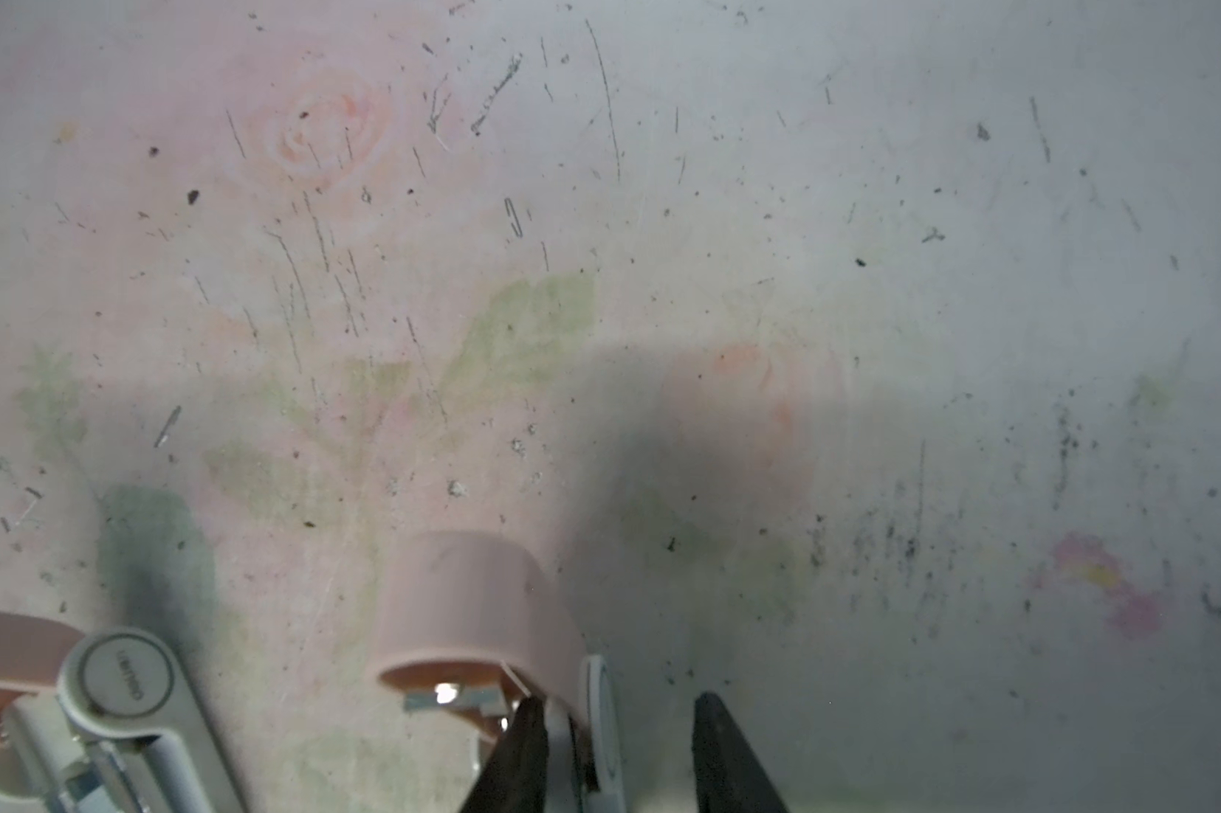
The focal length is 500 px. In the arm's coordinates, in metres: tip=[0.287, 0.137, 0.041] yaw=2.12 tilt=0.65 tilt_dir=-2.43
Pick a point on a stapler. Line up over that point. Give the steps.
Stapler: at (476, 607)
Going straight down, the gripper lands at: (621, 676)
Error right in the image ≈ -0.012 m
Error up in the image ≈ 0.025 m
Image right, in the arm's axes = (cos(yaw), sin(yaw)) = (cos(2.12), sin(2.12)) = (-0.522, 0.853)
Image up, in the arm's axes = (-sin(yaw), cos(yaw)) = (-0.853, -0.522)
Move = error right × image right + error up × image up = -0.012 × (-0.522, 0.853) + 0.025 × (-0.853, -0.522) = (-0.015, -0.023) m
New position = tip + move = (0.287, 0.137) + (-0.015, -0.023) = (0.272, 0.114) m
Length of the move = √((-0.015)² + (-0.023)²) = 0.027 m
Lined up before the move (within 0.02 m)? 0.027 ≥ 0.02, so no
